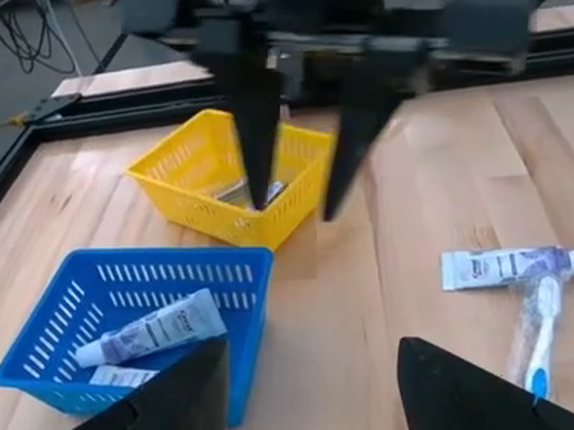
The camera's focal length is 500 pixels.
How far forward until the jaws are level with the white tube seen at (187, 320)? Answer in a sentence.
Answer:
To be level with the white tube seen at (187, 320), the gripper must still advance 213 millimeters.
How much more must the gripper move forward for its fingers to be level with the yellow bin seen at (192, 166)? Answer in a sentence.
Answer:
Along the gripper's pointing direction, the yellow bin seen at (192, 166) lies ahead of the fingertips by 383 millimeters.
Which way must you shift to be aligned with the yellow bin seen at (192, 166): left or right? Answer in a sentence.
Answer:
To line up with the yellow bin seen at (192, 166), the gripper must shift left.
remaining fingertip advance to the blue bin seen at (112, 285)? Answer in a sentence.
Answer:
Only counting the approach direction, the blue bin seen at (112, 285) is forward of the fingertip plane by 247 millimeters.
How far laterally do the gripper fingers have to travel to be aligned with the blue bin seen at (112, 285)? Answer in a sentence.
Answer:
The lateral shift required before the jaws line up with the blue bin seen at (112, 285) is 129 millimeters left.
